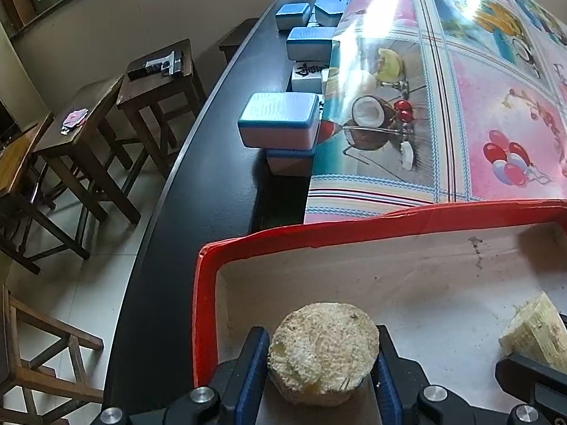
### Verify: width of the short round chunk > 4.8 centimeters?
no

